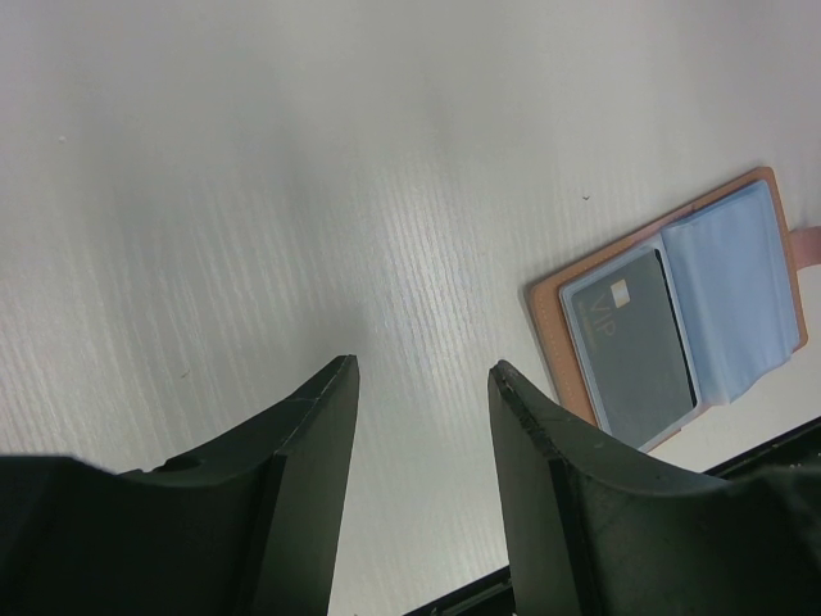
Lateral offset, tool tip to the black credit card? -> 3.8 inches to the right
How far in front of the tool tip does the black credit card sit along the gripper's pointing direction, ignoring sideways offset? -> 2.1 inches
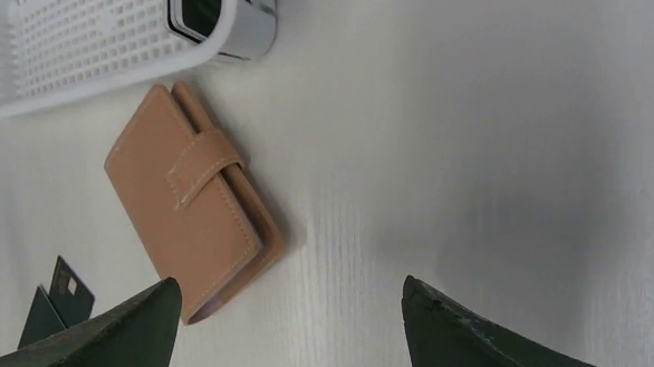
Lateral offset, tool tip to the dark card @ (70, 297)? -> 6.5 inches to the left
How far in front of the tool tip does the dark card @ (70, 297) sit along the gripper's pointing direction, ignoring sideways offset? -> 3.4 inches
